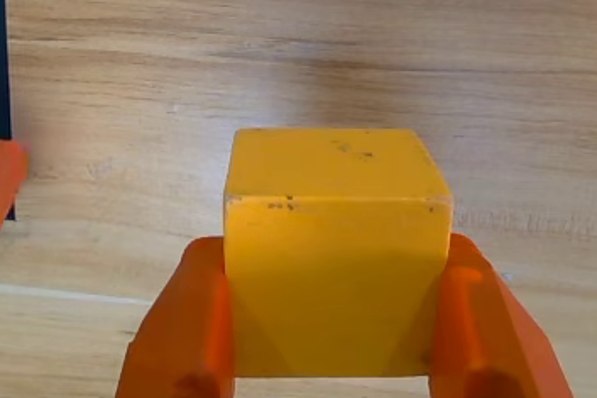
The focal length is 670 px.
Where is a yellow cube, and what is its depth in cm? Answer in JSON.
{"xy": [337, 232], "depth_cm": 12.1}
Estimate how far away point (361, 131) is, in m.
0.148
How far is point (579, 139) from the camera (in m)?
0.227
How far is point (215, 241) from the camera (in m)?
0.137
